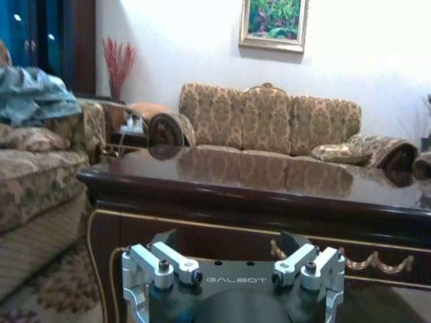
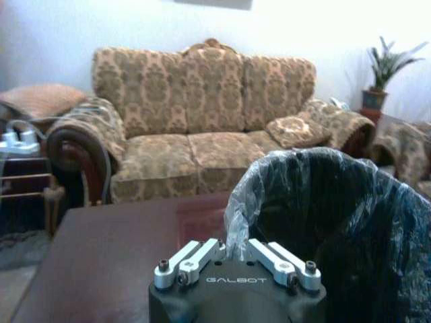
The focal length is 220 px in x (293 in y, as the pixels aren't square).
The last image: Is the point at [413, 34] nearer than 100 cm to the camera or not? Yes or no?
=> No.
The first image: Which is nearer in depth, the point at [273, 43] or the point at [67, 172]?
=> Between the point at [273, 43] and the point at [67, 172], the one closer to the camera is the point at [67, 172].
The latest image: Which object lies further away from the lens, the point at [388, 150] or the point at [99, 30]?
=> Of the point at [388, 150] and the point at [99, 30], the one farther from the camera is the point at [99, 30].
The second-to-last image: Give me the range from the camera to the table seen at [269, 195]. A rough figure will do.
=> The camera is separated from the table seen at [269, 195] by 68 cm.
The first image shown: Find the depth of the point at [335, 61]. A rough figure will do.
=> The point at [335, 61] sits 265 cm from the camera.
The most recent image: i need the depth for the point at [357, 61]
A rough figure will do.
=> The camera sees the point at [357, 61] at a depth of 262 cm.
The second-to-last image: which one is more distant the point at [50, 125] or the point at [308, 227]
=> Of the point at [50, 125] and the point at [308, 227], the one with the larger depth is the point at [50, 125].
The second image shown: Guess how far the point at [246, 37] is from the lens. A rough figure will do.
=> Looking through the camera, the point at [246, 37] is about 222 cm away.
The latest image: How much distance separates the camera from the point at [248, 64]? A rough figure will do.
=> The camera's distance to the point at [248, 64] comes out to 202 cm.
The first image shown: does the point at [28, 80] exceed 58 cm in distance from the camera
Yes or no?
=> Yes.
